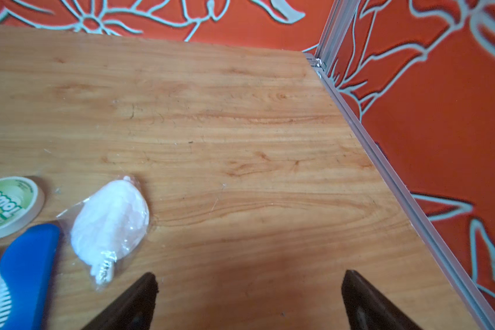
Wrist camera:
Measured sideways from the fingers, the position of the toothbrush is 5 inches to the left.
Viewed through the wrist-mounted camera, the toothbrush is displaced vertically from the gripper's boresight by 1 inch down.
